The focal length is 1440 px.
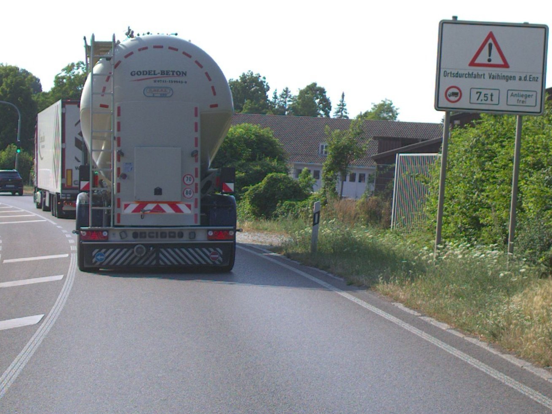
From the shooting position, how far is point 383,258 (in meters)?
24.7

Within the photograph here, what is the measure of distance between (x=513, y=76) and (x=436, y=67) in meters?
1.05

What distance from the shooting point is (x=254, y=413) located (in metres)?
9.39

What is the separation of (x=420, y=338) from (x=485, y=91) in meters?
6.86

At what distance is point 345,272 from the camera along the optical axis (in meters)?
23.0

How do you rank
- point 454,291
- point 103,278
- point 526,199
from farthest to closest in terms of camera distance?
point 526,199 > point 103,278 > point 454,291

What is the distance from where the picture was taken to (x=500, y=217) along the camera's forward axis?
2565 centimetres

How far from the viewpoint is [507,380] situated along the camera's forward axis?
11151 mm

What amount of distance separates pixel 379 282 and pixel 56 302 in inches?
201

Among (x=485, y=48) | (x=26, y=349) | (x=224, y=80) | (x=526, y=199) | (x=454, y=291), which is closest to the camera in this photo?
(x=26, y=349)

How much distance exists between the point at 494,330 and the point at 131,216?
32.8 ft

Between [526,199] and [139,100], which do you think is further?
[526,199]

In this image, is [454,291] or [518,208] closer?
[454,291]

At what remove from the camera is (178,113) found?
22.5 metres

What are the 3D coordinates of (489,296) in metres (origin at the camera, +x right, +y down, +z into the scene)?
(2.42, 1.01, 16.42)

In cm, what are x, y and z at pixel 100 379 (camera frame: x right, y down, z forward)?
(-133, 130, 1090)

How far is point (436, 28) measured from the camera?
19.9 metres

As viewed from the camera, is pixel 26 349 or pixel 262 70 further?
pixel 262 70

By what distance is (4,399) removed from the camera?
991cm

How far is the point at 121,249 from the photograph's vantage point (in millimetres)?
22291

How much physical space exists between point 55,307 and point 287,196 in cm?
3209

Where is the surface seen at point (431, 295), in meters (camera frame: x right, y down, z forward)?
(1.89, 1.07, 17.54)

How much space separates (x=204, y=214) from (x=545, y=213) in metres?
5.71
